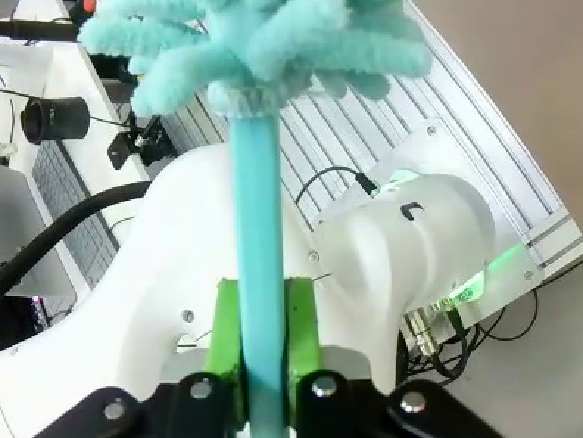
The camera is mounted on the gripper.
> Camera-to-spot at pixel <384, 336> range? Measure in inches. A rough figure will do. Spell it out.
Fifteen inches
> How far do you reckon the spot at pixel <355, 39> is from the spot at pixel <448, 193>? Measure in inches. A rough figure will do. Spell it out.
Twenty inches
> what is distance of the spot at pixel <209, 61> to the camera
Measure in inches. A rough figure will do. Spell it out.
Four inches
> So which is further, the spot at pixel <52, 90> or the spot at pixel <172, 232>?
The spot at pixel <52, 90>
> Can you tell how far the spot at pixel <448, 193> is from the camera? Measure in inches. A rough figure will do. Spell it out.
Twenty-three inches
